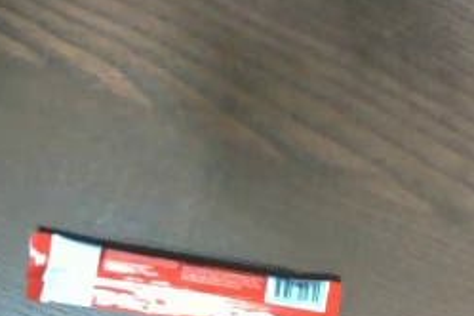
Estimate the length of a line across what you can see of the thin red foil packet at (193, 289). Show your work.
Actual size ≈ 15.9 cm
Edge pixels: (30, 263), (338, 313)
Apparent size = √((338 - 30)² + (313 - 263)²) = 312 px
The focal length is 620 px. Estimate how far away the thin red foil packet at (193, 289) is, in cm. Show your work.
Depth = focal length · actual size / apparent size = 620 · 15.9 / 312 = 31.6 cm
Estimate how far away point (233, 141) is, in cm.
33.1
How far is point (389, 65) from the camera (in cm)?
34.7
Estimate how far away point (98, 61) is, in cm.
32.8
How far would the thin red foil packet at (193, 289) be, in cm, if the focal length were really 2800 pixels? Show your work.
Depth = focal length · actual size / apparent size = 2800 · 15.9 / 312 = 142.7 cm
